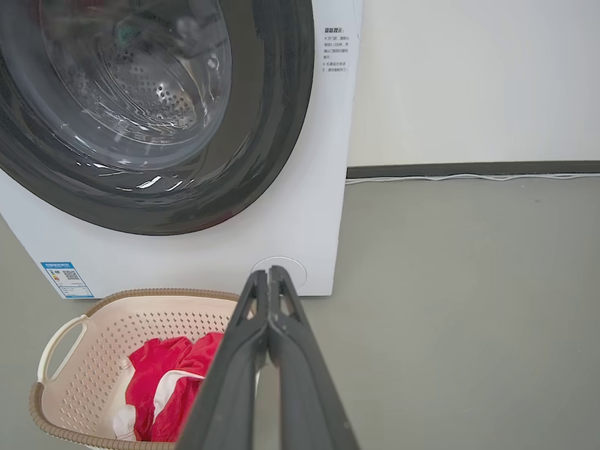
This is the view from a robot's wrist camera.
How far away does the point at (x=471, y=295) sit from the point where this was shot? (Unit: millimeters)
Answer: The depth is 668 millimeters.
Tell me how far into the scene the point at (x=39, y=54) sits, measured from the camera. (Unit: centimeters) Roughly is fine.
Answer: About 35 centimeters from the camera.
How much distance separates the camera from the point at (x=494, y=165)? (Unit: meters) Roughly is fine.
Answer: The point at (x=494, y=165) sits about 1.02 meters away.
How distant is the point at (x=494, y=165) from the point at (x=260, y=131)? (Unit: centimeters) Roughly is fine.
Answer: ~91 centimeters
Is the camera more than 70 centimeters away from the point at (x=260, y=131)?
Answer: No
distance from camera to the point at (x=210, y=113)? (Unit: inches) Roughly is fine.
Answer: Around 16 inches.
